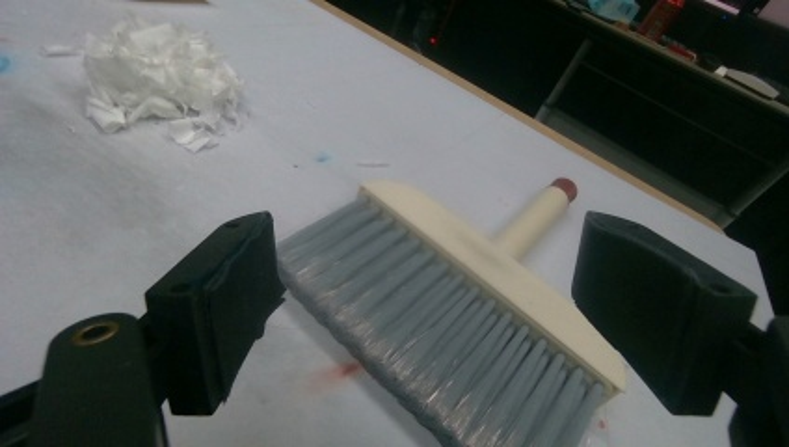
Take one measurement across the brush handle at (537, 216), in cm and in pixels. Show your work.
Physical span ≈ 2.1 cm
Endpoints: (527, 206), (548, 227)
Span in pixels = √((548 − 527)² + (227 − 206)²) = 30 px
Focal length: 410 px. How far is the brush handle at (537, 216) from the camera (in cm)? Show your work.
Distance from the camera = focal length × physical span ÷ span in pixels = 410 × 2.1 ÷ 30 = 28.7 cm
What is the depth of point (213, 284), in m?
0.068
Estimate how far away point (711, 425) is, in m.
0.207
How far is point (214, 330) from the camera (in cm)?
6.7
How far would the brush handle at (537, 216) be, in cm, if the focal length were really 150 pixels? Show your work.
Distance from the camera = focal length × physical span ÷ span in pixels = 150 × 2.1 ÷ 30 = 10.5 cm
